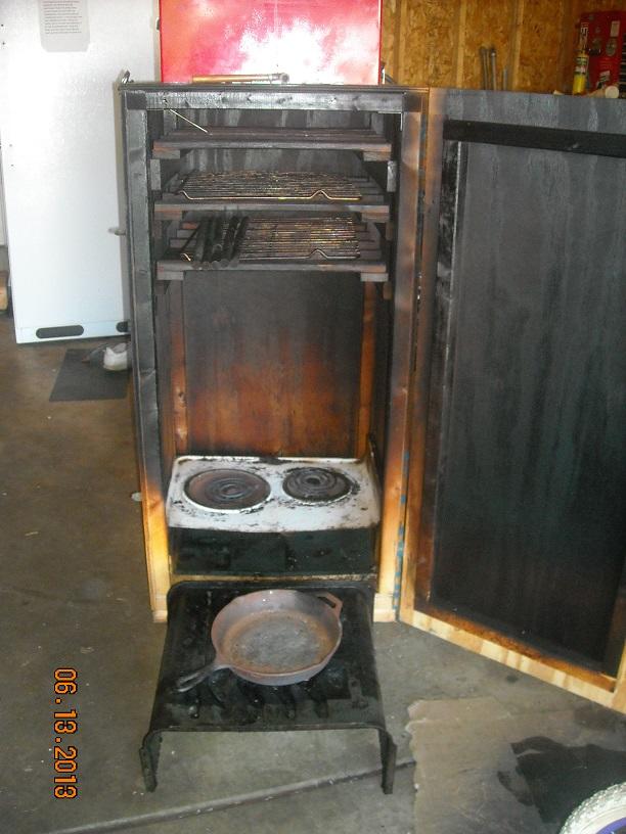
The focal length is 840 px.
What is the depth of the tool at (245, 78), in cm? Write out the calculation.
Edges: (191, 79), (289, 78)
Actual size across the line of sight: about 22.0 cm
Size in the image = sqrt((289 - 191)^2 + (79 - 78)^2) = 98 px
Depth = focal length * actual size / size in the image = 840 * 22.0 / 98 = 188.6 cm
